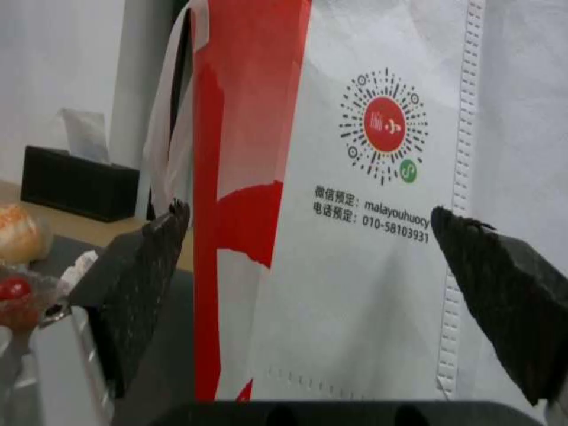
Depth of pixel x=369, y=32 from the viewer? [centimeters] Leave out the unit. 15.1
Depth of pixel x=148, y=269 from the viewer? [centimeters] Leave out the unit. 9.0
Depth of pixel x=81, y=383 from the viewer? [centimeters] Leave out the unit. 5.8
